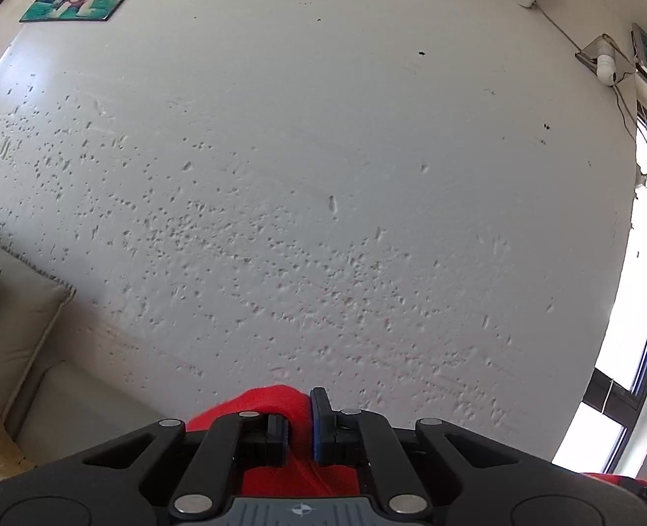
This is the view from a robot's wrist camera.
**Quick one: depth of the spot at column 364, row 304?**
As far as I can tell, the spot at column 364, row 304 is 746 millimeters from the camera.

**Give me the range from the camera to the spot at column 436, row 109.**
As far as I can tell, the spot at column 436, row 109 is 805 millimeters from the camera.

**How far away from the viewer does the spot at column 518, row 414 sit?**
Along the camera's viewing axis, the spot at column 518, row 414 is 744 millimeters out.

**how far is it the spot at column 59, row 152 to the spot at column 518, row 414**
The distance from the spot at column 59, row 152 to the spot at column 518, row 414 is 1323 millimeters.

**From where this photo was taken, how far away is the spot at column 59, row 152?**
In this image, the depth of the spot at column 59, row 152 is roughly 740 millimeters.

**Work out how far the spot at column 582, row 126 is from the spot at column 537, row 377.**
The distance from the spot at column 582, row 126 to the spot at column 537, row 377 is 742 millimeters.

